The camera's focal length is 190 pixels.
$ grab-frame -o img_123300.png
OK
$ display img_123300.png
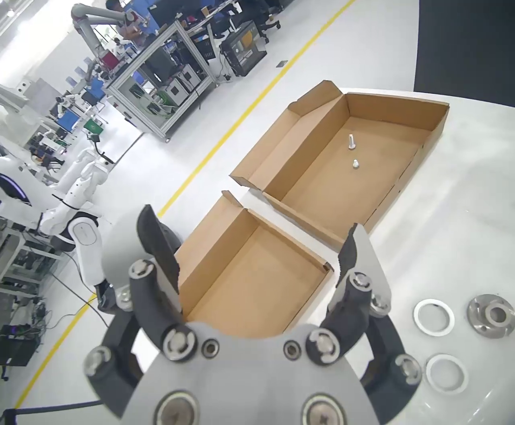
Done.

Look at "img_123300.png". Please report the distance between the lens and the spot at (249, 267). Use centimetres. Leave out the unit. 43.6
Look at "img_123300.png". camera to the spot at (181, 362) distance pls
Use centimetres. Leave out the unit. 5.6
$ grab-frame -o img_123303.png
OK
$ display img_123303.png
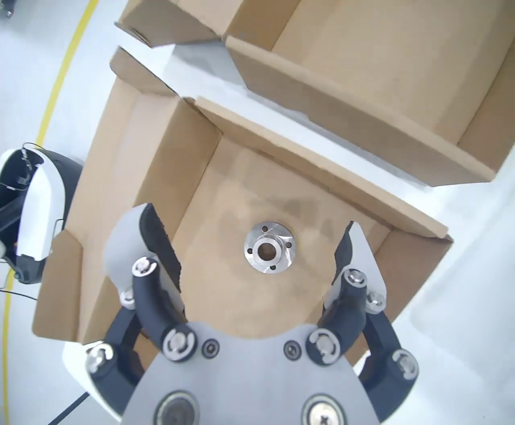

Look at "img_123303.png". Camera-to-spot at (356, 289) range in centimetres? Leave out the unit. 7.5
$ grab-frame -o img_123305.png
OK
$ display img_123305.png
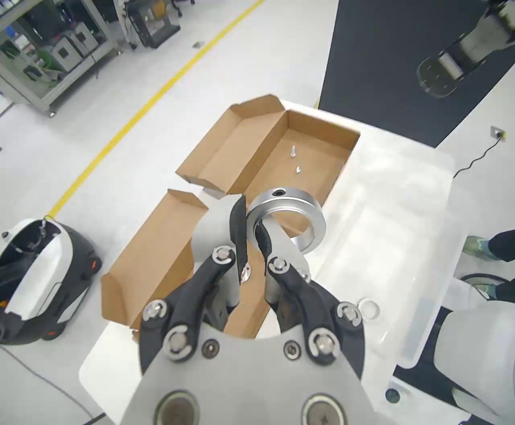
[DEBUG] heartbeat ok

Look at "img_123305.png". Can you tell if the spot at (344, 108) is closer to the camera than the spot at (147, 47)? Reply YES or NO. YES
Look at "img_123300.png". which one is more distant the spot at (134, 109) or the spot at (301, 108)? spot at (134, 109)
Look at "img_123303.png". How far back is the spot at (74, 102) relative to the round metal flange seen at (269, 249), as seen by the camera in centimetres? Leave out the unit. 95.9
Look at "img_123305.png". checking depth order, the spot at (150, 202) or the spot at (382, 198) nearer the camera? spot at (382, 198)
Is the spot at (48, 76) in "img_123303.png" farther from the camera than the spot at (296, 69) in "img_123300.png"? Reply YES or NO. NO
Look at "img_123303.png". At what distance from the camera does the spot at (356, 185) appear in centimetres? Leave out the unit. 12.6
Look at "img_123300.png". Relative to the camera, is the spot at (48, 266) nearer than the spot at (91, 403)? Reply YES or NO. NO
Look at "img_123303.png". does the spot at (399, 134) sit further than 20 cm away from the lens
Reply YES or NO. NO
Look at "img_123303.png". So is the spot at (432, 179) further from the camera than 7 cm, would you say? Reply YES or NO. YES
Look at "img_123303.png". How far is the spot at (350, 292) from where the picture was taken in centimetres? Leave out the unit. 7.4
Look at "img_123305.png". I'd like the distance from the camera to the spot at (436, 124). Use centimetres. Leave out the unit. 94.3
